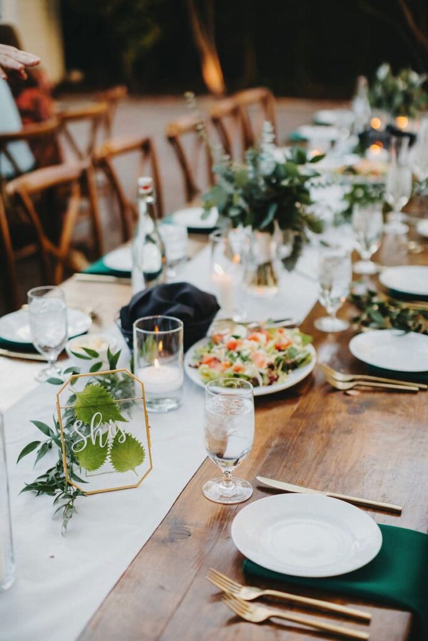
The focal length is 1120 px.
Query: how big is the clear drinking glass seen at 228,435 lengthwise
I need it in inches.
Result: 6.7 inches
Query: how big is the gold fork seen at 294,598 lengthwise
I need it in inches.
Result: 8.0 inches
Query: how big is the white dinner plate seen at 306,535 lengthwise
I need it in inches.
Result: 7.5 inches
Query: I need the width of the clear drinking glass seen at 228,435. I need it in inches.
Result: 2.6 inches
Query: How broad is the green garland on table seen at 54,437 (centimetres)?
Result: 15.8 centimetres
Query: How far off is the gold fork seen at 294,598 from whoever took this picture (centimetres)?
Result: 134.8 centimetres
